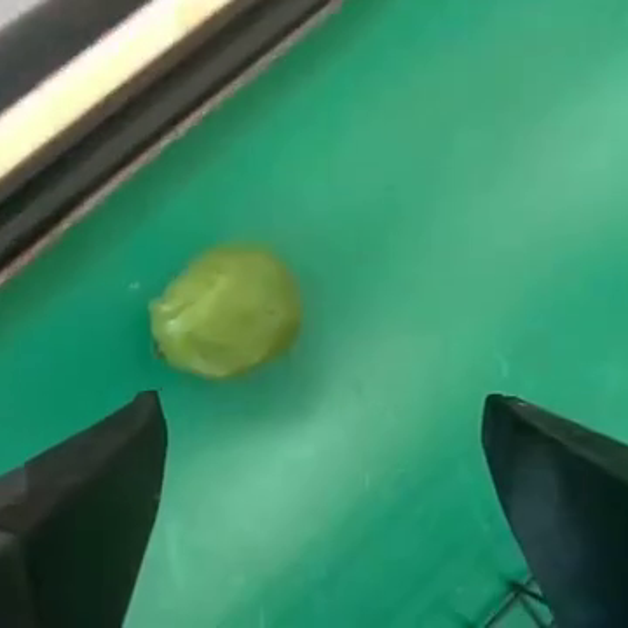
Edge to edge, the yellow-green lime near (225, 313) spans 5.1 centimeters.
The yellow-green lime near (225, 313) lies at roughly 17.8 centimeters from the camera.
